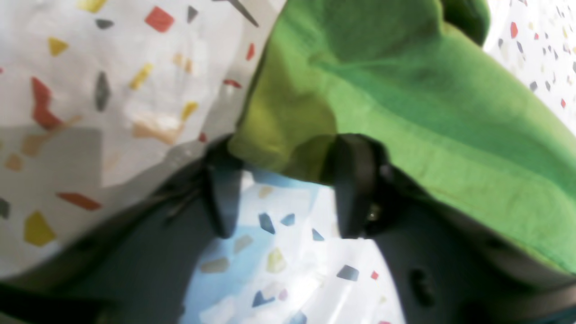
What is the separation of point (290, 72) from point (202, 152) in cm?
5.6

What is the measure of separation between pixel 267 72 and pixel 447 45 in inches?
3.85

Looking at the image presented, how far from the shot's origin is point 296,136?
0.115m

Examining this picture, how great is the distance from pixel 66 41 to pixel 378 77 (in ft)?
0.474

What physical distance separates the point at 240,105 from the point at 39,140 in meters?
0.080

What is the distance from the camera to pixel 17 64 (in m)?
0.090

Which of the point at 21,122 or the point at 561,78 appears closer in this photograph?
the point at 21,122

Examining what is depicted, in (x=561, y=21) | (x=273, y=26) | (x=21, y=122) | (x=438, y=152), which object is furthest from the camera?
(x=561, y=21)

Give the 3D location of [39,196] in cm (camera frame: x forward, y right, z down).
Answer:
(9.4, -9.9, 1.3)

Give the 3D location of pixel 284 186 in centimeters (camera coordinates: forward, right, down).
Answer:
(12.6, -0.4, 1.1)

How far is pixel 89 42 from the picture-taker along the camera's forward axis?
98 mm

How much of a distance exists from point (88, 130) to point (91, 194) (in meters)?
0.026

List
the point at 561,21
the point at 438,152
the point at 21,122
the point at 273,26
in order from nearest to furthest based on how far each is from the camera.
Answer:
the point at 21,122
the point at 273,26
the point at 438,152
the point at 561,21

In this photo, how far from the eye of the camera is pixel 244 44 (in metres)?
0.118

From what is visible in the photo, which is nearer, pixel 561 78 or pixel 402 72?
pixel 402 72

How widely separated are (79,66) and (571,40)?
1.140 feet

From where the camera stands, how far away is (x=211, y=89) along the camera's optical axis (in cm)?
11.4

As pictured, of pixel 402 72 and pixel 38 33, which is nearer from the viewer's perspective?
pixel 38 33

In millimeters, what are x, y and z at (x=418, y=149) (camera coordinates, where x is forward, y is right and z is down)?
(141, 73, -9)

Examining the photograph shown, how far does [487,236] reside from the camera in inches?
2.24

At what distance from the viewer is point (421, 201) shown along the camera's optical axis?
71 millimetres

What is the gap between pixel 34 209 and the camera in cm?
9.4

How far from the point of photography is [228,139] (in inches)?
4.35
